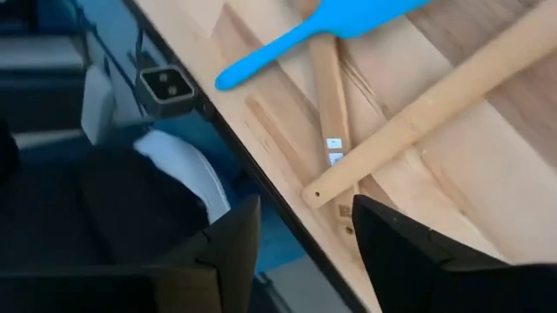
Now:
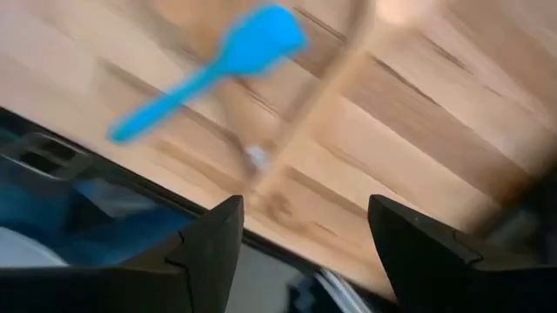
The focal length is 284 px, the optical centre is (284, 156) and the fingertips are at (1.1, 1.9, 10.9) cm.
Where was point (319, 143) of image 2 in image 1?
[422, 159]
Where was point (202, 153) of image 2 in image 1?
[283, 123]
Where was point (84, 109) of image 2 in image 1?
[206, 51]
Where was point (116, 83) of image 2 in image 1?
[232, 31]
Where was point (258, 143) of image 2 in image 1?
[341, 137]
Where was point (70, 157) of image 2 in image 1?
[185, 92]
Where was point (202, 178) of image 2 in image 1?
[277, 152]
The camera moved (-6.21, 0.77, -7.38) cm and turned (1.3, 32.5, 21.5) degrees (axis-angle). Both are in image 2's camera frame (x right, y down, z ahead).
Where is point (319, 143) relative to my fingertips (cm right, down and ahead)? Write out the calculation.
Match in image 1: (422, 159)
Lens distortion: small
Without the rotation = (422, 159) rotated by (-1.3, -32.5, -21.5) degrees = (248, 148)
Parallax in x = 248 - 319 = -71 px
Pixels from centre = 248 - 284 = -36 px
Depth = (focal length × move right - pixels from centre × move ahead) / parallax = (284 × (-6.21) - (-36) × (-7.38)) / (-71) = (-1763.64 - 265.68) / (-71) = -2029.32 / (-71) = 28.6 cm
Right of the camera = (x - centre x) × depth / focal length = (319 - 284) × 28.6 / 284 = 3.5 cm
Down from the camera = (y - centre y) × depth / focal length = (143 - 156) × 28.6 / 284 = -1.3 cm
From the fingertips = (right, down, depth) - fingertips = (3.5, -1.3, 28.6) - (1.1, 1.9, 10.9) = (2.4, -3.2, 17.7) cm
If I closed now, would that point be between the fingertips? no
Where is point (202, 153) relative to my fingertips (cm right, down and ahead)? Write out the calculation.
Match in image 1: (283, 123)
Lens distortion: small
Without the rotation = (283, 123) rotated by (-1.3, -32.5, -21.5) degrees = (92, 162)
Parallax in x = 92 - 202 = -110 px
Pixels from centre = 92 - 284 = -192 px
Depth = (focal length × move right - pixels from centre × move ahead) / parallax = (284 × (-6.21) - (-192) × (-7.38)) / (-110) = (-1763.64 - 1416.96) / (-110) = -3180.6 / (-110) = 28.9 cm
Right of the camera = (x - centre x) × depth / focal length = (202 - 284) × 28.9 / 284 = -8.3 cm
Down from the camera = (y - centre y) × depth / focal length = (153 - 156) × 28.9 / 284 = -0.3 cm
From the fingertips = (right, down, depth) - fingertips = (-8.3, -0.3, 28.9) - (1.1, 1.9, 10.9) = (-9.4, -2.2, 18.0) cm
If I closed now, would that point be between the fingertips? no
